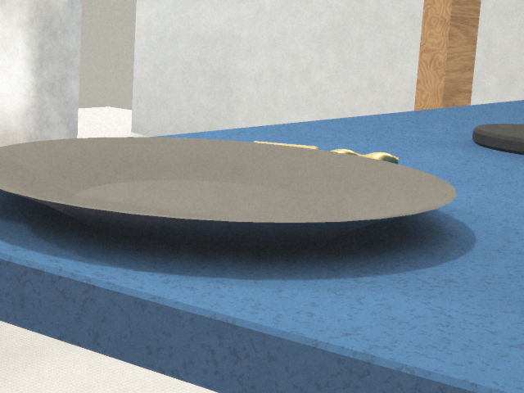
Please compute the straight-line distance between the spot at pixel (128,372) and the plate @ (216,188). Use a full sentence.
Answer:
From the spot at pixel (128,372) to the plate @ (216,188) it is 152 cm.
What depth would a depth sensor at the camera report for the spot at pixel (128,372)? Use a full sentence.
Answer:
The distance between the lens and the spot at pixel (128,372) is 206 cm.
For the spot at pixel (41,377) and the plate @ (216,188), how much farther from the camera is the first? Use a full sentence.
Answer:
The extra depth of the spot at pixel (41,377) over the plate @ (216,188) is 140 cm.
